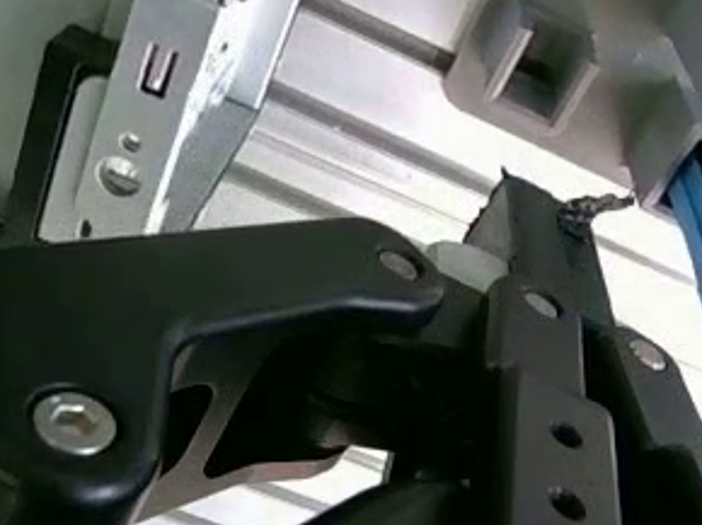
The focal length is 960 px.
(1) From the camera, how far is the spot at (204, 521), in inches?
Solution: 19.8
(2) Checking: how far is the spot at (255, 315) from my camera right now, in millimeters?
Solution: 96
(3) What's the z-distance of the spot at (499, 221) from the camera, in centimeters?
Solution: 14.9
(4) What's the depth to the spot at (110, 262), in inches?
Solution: 3.7
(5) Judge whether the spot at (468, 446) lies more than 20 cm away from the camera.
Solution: no
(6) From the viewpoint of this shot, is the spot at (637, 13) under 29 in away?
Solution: yes
